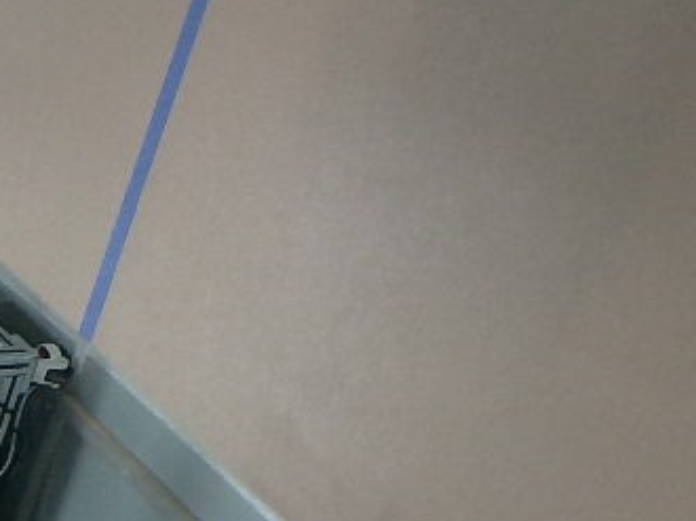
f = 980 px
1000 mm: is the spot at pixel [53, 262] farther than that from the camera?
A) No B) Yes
A
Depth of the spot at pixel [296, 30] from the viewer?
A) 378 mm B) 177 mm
A
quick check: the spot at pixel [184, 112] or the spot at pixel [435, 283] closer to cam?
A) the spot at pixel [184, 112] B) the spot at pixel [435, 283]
B
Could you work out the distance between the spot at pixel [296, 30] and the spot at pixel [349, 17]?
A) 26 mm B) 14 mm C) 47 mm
A
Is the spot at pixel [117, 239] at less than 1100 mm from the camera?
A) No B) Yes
B
